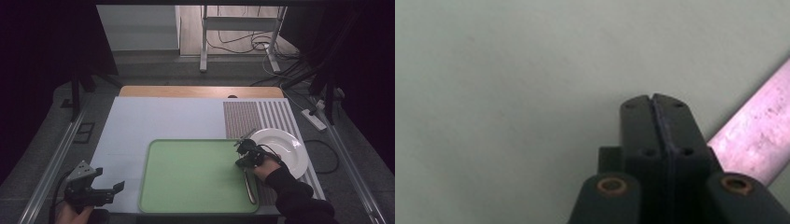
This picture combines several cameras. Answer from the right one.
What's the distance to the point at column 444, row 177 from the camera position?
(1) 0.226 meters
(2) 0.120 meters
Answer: (2)
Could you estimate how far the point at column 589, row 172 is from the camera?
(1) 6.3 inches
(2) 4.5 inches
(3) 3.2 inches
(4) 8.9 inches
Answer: (2)
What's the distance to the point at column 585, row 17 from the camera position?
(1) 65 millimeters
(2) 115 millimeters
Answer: (2)
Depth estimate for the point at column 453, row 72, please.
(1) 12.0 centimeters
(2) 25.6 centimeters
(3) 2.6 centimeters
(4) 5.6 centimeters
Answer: (1)
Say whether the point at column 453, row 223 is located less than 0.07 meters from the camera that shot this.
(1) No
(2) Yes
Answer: (1)
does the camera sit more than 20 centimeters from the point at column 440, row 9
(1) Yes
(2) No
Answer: (2)
